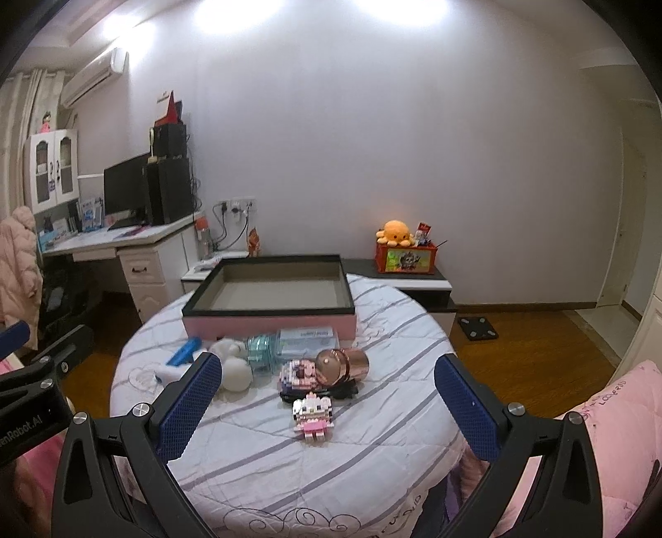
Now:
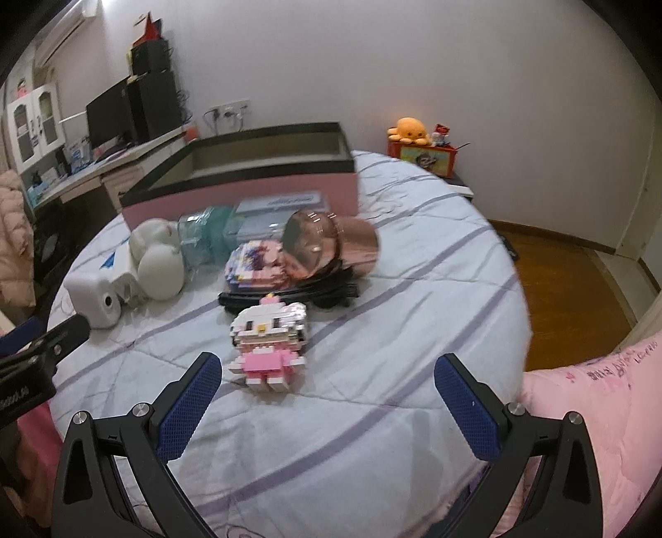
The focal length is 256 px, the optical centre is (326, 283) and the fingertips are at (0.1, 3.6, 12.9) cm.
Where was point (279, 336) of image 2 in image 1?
[320, 413]
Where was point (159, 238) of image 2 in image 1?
[233, 353]
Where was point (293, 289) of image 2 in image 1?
[322, 390]
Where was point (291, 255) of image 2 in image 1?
[320, 372]
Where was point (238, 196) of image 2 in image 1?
[278, 326]
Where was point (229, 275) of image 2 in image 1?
[284, 381]
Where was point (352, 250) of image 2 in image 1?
[354, 368]
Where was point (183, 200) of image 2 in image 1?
[236, 323]
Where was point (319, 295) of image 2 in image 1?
[336, 393]
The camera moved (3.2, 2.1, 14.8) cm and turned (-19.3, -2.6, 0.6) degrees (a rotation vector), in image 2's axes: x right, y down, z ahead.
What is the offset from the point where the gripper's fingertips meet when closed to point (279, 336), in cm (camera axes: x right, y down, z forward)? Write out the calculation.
Same point in image 1: (320, 413)
Lens distortion: small
Without the rotation = (320, 413) rotated by (19.3, 2.6, -0.6) degrees = (333, 317)
Disparity in x = 333 − 279 = 54 px
Pixels from centre = 333 − 326 = 7 px
Depth = (focal length × move right − pixels from centre × move ahead) / disparity = (256 × 3.2 − 7 × 14.8) / 54 = (819.2 − 103.6) / 54 = 715.6 / 54 = 13.3 cm
Right of the camera = (x − centre x) × depth / focal length = (279 − 326) × 13.3 / 256 = -2.4 cm
Down from the camera = (y − centre y) × depth / focal length = (336 − 283) × 13.3 / 256 = 2.8 cm
From the fingertips = (right, down, depth) − fingertips = (-2.4, 2.8, 13.3) − (0.1, 3.6, 12.9) = (-2.5, -0.8, 0.4) cm
Would the fingertips close on that exact spot? maybe
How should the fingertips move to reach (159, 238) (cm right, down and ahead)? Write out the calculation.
Same point in image 1: (233, 353)
Lens distortion: too large to triangulate
Estimated depth ≈ 17.6 cm
Right of the camera ≈ -13.7 cm
Down from the camera ≈ -3.8 cm
From the fingertips = (right, down, depth) − fingertips = (-13.7, -3.8, 17.6) − (0.1, 3.6, 12.9) = (-13.8, -7.4, 4.7) cm
Would the fingertips close on that exact spot? no
